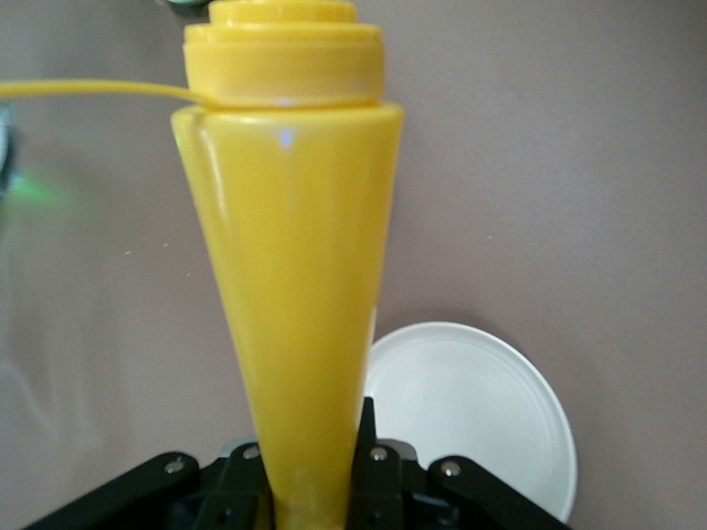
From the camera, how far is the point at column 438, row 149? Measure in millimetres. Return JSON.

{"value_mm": 401}

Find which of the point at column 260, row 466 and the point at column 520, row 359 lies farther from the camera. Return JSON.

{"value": "point at column 520, row 359"}

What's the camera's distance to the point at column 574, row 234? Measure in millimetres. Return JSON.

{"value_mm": 344}

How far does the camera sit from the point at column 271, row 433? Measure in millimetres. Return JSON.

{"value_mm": 105}

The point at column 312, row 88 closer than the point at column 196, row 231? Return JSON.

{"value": true}

